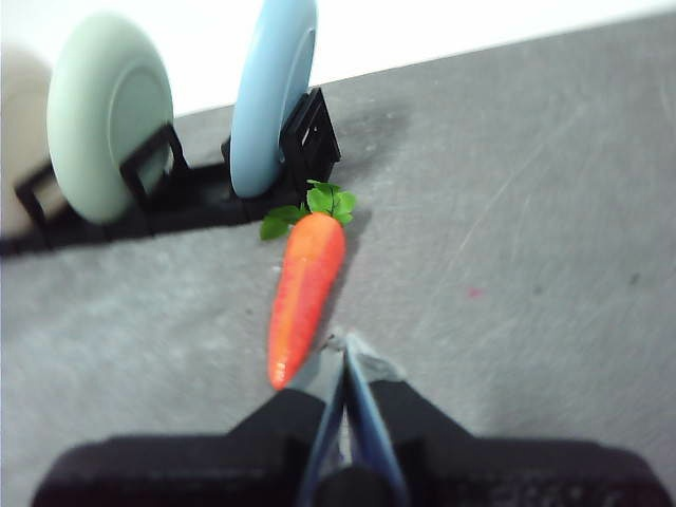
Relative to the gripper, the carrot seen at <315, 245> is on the left.
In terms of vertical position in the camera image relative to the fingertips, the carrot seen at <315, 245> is further up.
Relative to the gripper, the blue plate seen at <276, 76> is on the left.
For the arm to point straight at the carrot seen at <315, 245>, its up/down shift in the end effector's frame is 44 mm down.
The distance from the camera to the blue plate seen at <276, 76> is 354 mm.
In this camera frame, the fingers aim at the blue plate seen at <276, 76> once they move up.
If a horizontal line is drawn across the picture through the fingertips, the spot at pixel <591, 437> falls below it.
